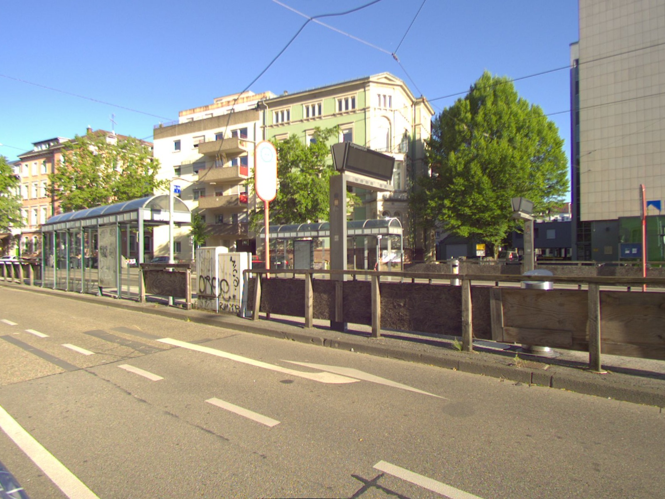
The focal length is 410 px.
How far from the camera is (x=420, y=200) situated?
110 ft

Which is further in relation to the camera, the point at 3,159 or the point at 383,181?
the point at 3,159

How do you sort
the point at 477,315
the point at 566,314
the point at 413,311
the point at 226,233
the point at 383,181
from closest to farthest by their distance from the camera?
the point at 566,314 < the point at 477,315 < the point at 413,311 < the point at 383,181 < the point at 226,233

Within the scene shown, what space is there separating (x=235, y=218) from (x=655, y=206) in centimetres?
3541

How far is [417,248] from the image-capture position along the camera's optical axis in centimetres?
4064

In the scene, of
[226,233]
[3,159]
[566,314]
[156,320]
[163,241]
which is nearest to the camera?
[566,314]

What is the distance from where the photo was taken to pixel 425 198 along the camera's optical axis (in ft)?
104

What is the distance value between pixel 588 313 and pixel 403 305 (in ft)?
7.57

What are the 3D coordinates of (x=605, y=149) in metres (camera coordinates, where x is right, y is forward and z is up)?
(21.49, 33.94, 7.64)

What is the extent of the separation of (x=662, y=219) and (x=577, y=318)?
1183 inches

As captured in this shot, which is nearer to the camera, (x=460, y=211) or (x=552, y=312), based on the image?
(x=552, y=312)

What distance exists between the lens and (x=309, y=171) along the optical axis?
32.4 meters

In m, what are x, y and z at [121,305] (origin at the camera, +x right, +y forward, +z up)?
(-5.65, 10.80, -1.45)

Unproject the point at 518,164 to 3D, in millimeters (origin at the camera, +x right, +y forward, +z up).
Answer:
(12305, 28216, 5520)

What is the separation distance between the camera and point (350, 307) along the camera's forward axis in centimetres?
688

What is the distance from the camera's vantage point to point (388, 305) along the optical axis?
6372mm

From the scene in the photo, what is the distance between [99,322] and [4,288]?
13.5m

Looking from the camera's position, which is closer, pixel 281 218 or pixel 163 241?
pixel 281 218

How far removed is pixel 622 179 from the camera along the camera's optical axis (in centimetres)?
3328

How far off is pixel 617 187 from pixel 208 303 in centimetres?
3518

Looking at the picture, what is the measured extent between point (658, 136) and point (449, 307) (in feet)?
117

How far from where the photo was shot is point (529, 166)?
29241 mm

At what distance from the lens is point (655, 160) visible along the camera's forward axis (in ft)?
105
